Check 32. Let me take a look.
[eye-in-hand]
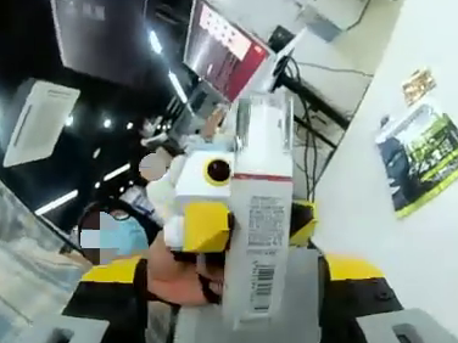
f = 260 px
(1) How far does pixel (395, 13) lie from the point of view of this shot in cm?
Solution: About 194.5 cm
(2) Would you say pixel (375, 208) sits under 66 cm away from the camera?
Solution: Yes
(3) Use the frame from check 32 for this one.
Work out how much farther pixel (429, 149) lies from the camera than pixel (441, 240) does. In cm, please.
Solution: About 6.7 cm
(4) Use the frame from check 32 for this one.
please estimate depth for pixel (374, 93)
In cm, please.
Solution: About 43.3 cm
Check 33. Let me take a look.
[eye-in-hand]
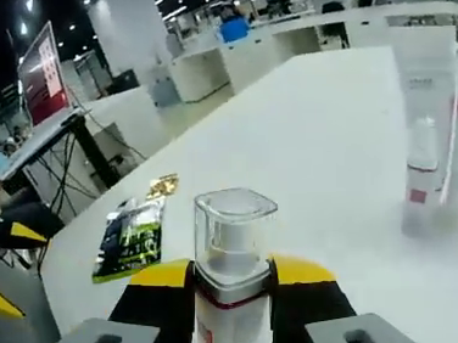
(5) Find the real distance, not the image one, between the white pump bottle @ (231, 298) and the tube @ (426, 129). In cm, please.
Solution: About 18.0 cm
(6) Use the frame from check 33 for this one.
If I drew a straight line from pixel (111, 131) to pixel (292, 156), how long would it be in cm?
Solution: About 181.7 cm
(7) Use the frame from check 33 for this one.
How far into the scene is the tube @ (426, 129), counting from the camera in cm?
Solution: About 15.3 cm
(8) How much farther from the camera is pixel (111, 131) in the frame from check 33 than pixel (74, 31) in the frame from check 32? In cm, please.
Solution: 126.2 cm
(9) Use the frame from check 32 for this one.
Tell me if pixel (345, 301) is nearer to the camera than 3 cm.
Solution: No
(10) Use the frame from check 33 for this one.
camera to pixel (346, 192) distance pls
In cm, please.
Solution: About 29.6 cm
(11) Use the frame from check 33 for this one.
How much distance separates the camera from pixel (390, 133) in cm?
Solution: About 35.2 cm
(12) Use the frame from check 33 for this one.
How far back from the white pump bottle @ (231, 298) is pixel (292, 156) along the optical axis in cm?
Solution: About 31.2 cm
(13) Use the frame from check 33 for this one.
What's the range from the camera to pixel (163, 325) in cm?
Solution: About 6.9 cm
